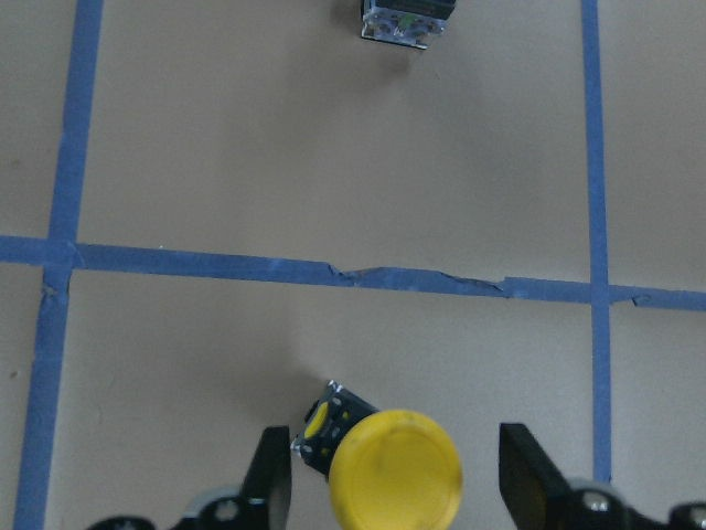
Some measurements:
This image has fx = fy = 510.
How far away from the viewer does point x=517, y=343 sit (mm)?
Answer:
234
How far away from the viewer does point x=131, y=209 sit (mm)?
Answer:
202
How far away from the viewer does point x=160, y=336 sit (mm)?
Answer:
199
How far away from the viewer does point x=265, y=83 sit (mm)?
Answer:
220
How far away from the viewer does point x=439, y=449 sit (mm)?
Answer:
144
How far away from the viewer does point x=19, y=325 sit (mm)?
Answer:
188
